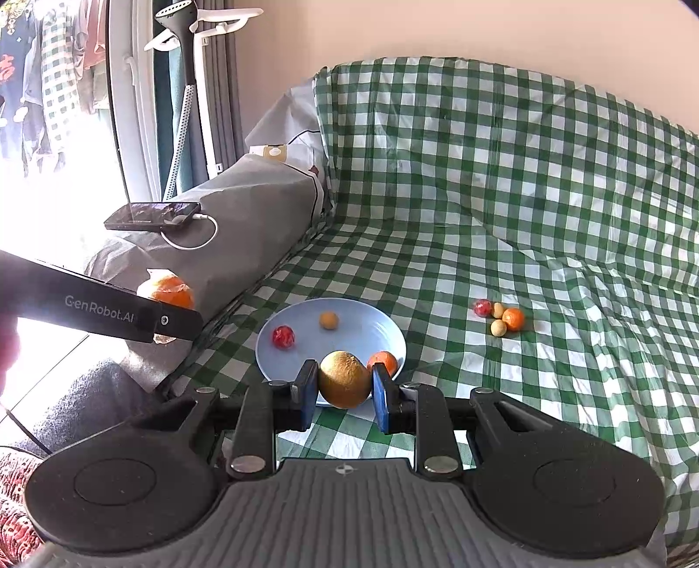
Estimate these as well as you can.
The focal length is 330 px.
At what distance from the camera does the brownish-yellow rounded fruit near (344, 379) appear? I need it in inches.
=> 4.8 in
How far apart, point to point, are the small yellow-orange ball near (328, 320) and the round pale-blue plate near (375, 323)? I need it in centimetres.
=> 6.8 cm
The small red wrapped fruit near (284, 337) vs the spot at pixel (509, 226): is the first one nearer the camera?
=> Yes
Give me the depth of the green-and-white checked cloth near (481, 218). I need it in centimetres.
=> 67.7 cm
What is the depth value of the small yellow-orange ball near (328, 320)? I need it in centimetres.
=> 46.5 cm
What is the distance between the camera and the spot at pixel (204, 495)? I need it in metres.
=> 0.045 m
